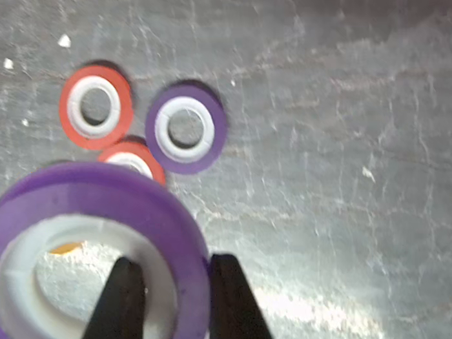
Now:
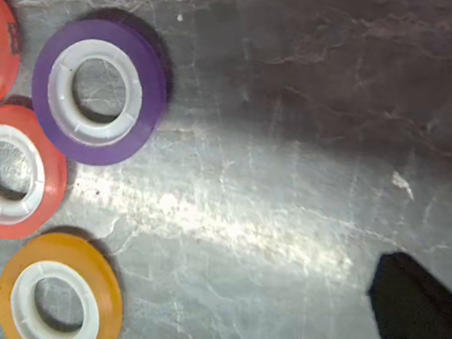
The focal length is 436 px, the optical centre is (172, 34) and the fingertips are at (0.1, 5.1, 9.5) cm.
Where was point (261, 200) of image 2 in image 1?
[288, 191]
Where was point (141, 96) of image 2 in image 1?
[213, 130]
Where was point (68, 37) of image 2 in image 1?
[166, 97]
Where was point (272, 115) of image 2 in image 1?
[290, 138]
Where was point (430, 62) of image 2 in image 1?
[376, 102]
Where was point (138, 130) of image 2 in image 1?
[212, 151]
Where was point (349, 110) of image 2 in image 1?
[334, 132]
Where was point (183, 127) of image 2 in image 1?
[238, 148]
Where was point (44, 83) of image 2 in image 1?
[152, 125]
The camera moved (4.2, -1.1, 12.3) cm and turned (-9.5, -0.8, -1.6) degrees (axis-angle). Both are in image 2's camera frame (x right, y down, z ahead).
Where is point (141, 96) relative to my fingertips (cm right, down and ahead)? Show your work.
Same point in image 1: (213, 130)
Lens distortion: small
Without the rotation = (213, 130) rotated by (9.5, 0.8, 1.6) degrees = (217, 57)
Disparity in x = 217 - 141 = 76 px
Pixels from centre = 217 - 172 = 45 px
Depth = (focal length * move right - pixels from centre * move ahead) / disparity = (436 * 4.2 - 45 * 12.3) / 76 = (1831.2 - 553.5) / 76 = 1277.7 / 76 = 16.8 cm
Right of the camera ~ -1.2 cm
Down from the camera ~ 2.2 cm
Offset = (right, down, depth) - fingertips = (-1.2, 2.2, 16.8) - (0.1, 5.1, 9.5) = (-1.3, -2.9, 7.3) cm
Between the fingers? no
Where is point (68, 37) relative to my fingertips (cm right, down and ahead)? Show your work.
Same point in image 1: (166, 97)
Lens distortion: small
Without the rotation = (166, 97) rotated by (9.5, 0.8, 1.6) degrees = (171, 24)
Disparity in x = 171 - 68 = 103 px
Pixels from centre = 171 - 172 = -1 px
Depth = (focal length * move right - pixels from centre * move ahead) / disparity = (436 * 4.2 - (-1) * 12.3) / 103 = (1831.2 - (-12.3)) / 103 = 1843.5 / 103 = 17.9 cm
Right of the camera = (x - centre x) * depth / focal length = (68 - 172) * 17.9 / 436 = -4.3 cm
Down from the camera = (y - centre y) * depth / focal length = (37 - 34) * 17.9 / 436 = 0.1 cm
Offset = (right, down, depth) - fingertips = (-4.3, 0.1, 17.9) - (0.1, 5.1, 9.5) = (-4.4, -5.0, 8.4) cm
Between the fingers? no
